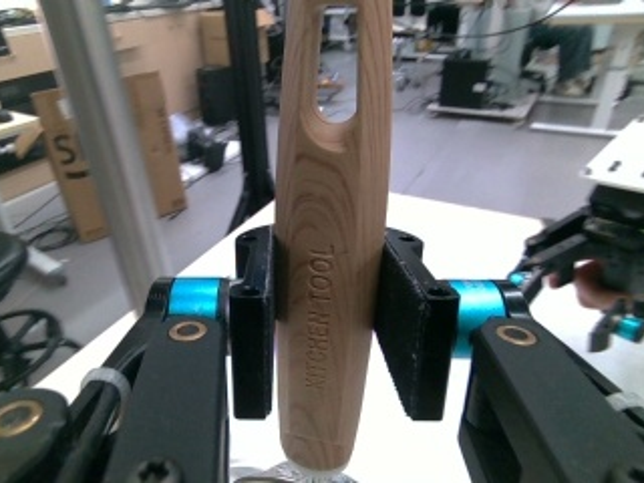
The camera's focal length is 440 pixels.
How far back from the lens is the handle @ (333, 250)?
3.7 in
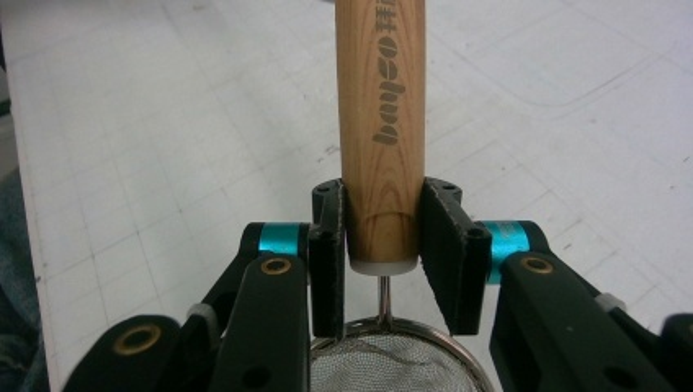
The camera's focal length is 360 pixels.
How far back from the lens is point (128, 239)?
7.2 in
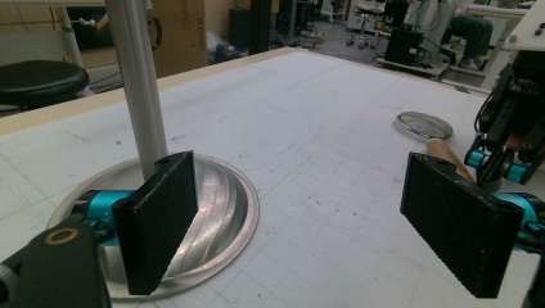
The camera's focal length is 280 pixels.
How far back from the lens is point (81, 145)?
11.0 in
